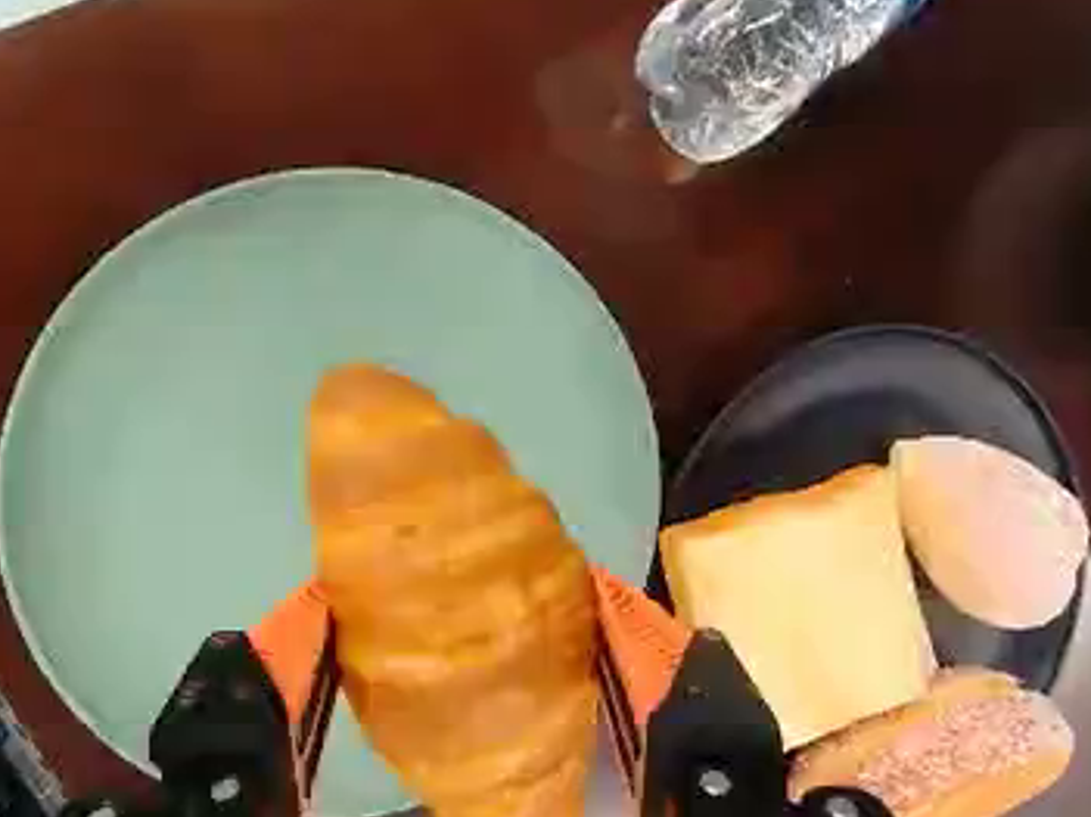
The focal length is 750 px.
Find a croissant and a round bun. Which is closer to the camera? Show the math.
Croissant: at (455, 616), depth ≈ 16.0 cm
Round bun: at (993, 529), depth ≈ 33.4 cm
Compare the depths: 16.0 < 33.4
Answer: croissant
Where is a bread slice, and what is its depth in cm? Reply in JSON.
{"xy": [803, 610], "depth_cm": 32.5}
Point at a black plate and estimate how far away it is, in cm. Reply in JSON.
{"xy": [809, 411], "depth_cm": 35.5}
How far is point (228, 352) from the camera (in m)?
0.29
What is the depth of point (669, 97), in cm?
30.3
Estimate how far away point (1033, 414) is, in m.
0.38
